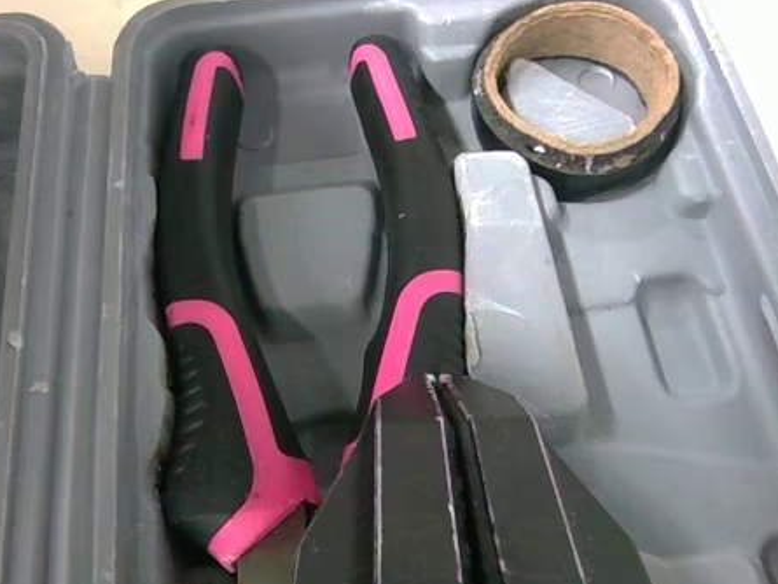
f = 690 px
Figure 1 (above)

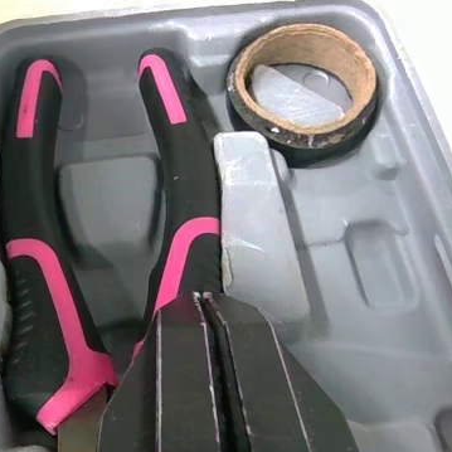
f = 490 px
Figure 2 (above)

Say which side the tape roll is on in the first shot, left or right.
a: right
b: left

a

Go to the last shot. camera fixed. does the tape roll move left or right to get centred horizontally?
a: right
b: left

b

